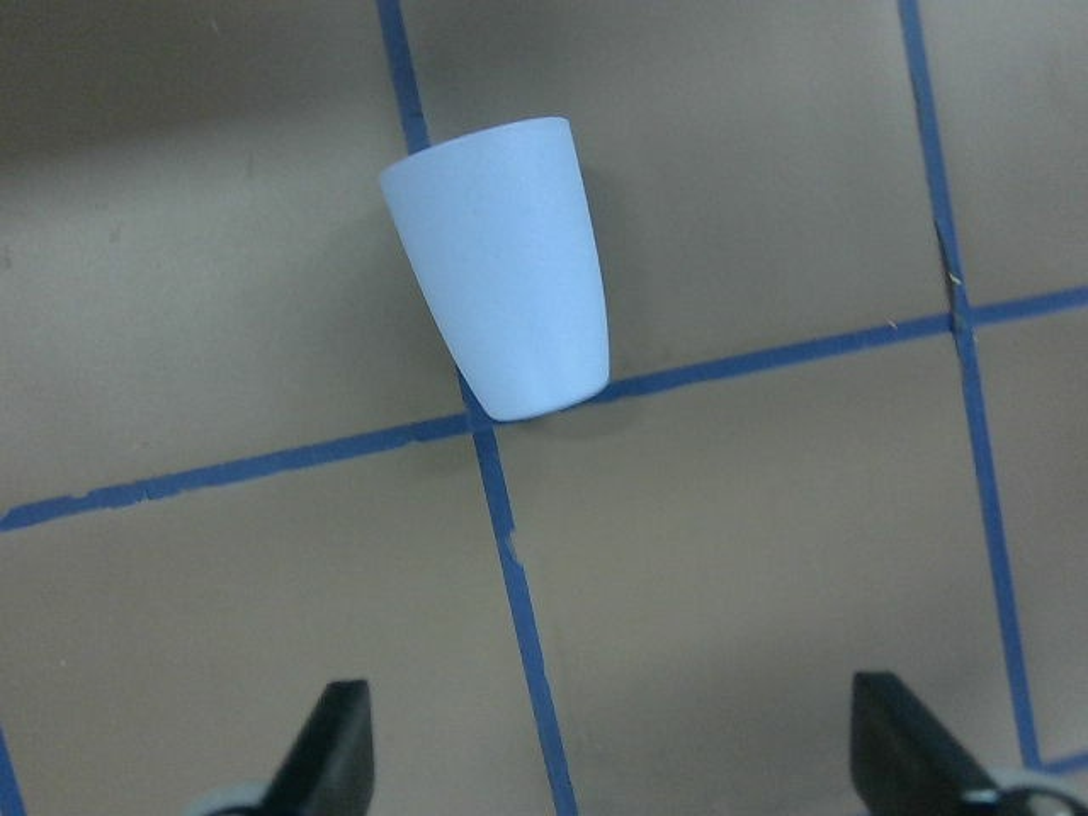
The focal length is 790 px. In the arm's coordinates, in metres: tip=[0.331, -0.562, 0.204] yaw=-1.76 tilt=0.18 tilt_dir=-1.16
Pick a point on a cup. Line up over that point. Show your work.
Cup: pixel (504, 264)
Going straight down, the gripper lands at: (514, 535)
Error right in the image ≈ -0.008 m
Error up in the image ≈ 0.111 m
Image right, in the arm's axes = (cos(yaw), sin(yaw)) = (cos(-1.76), sin(-1.76)) = (-0.188, -0.982)
Image up, in the arm's axes = (-sin(yaw), cos(yaw)) = (0.982, -0.188)
Move = error right × image right + error up × image up = -0.008 × (-0.188, -0.982) + 0.111 × (0.982, -0.188) = (0.111, -0.013) m
New position = tip + move = (0.331, -0.562) + (0.111, -0.013) = (0.442, -0.575) m
Length of the move = √(0.111² + (-0.013)²) = 0.112 m
Already lined up (within 0.02 m)? 0.112 ≥ 0.02, so no
